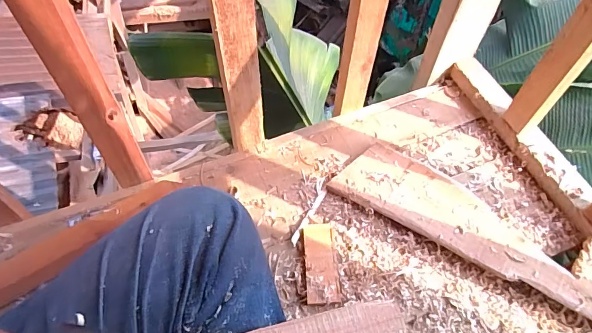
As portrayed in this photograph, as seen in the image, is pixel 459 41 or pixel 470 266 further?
pixel 459 41

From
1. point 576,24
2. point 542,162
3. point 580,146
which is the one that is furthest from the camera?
point 580,146

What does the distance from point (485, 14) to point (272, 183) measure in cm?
48.6

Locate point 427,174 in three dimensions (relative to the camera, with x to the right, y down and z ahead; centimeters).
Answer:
(21.8, 1.4, 66.3)

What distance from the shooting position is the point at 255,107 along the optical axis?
64.5 cm

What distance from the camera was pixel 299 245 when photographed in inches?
24.35

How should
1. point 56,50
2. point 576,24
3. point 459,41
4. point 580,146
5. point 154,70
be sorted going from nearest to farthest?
1. point 56,50
2. point 576,24
3. point 459,41
4. point 154,70
5. point 580,146

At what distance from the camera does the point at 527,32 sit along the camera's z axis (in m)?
1.555

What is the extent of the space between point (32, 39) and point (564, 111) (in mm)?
1436

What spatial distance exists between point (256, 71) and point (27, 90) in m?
1.890

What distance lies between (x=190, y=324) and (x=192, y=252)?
6.2 centimetres

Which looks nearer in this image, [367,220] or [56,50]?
[56,50]

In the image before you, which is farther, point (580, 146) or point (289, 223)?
point (580, 146)

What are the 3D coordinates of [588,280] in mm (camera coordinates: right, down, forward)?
(399, 156, 549)

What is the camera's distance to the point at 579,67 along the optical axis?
0.569 meters

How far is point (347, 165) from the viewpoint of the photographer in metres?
0.690

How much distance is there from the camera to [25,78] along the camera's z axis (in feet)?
6.741

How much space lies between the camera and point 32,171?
165.5 cm

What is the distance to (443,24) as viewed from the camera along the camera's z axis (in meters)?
0.719

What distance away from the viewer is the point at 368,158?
68.8 cm

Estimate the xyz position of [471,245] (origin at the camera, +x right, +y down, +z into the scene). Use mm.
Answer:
(256, 115, 588)

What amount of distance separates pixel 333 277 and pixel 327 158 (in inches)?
8.41

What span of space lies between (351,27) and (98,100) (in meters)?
0.373
